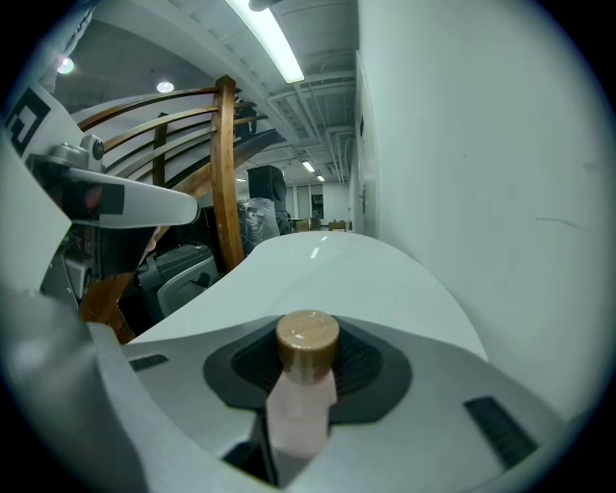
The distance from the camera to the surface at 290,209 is 4.20 m.
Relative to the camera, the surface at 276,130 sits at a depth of 1.99 m.
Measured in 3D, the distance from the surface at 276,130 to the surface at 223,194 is 1.77 m.
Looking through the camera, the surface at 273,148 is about 2.67 m away.
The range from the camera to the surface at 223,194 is 1.01 m.
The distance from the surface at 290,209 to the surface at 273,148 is 1.81 m.
